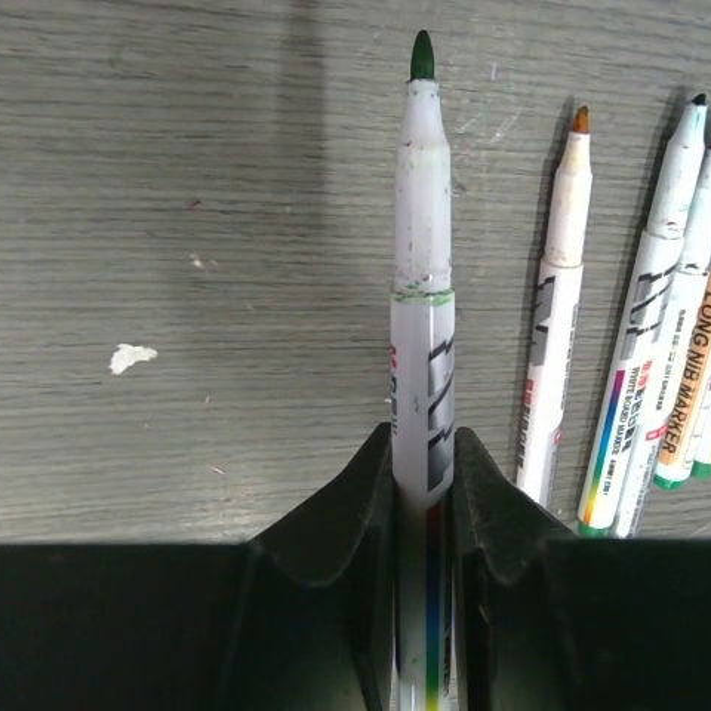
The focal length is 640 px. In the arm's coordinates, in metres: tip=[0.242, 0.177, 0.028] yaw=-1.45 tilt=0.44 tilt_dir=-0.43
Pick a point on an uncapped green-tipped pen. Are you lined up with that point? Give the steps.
Uncapped green-tipped pen: at (422, 222)
Where the gripper would land: (405, 398)
Error right in the picture ≈ -0.003 m
Error up in the picture ≈ 0.057 m
Picture right, in the arm's axes = (cos(yaw), sin(yaw)) = (cos(-1.45), sin(-1.45)) = (0.121, -0.993)
Picture up, in the arm's axes = (-sin(yaw), cos(yaw)) = (0.993, 0.121)
Move = error right × picture right + error up × picture up = -0.003 × (0.121, -0.993) + 0.057 × (0.993, 0.121) = (0.056, 0.010) m
Goal = tip + move = (0.242, 0.177) + (0.056, 0.010) = (0.298, 0.187) m
Length of the move = √(0.056² + 0.010²) = 0.057 m
Lined up (within 0.02 m)? 0.057 ≥ 0.02, so no
